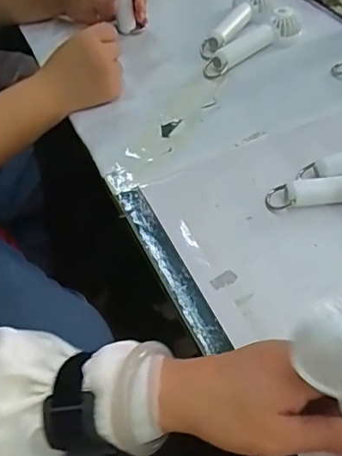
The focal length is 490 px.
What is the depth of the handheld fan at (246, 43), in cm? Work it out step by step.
Opposite edges: (203, 68), (299, 15)
Physical span ~ 13.9 cm
Apparent span = sqrt((299 - 203)**2 + (68 - 15)**2) = 110 px
Depth = focal length * physical span / apparent span = 490 * 13.9 / 110 = 61.9 cm
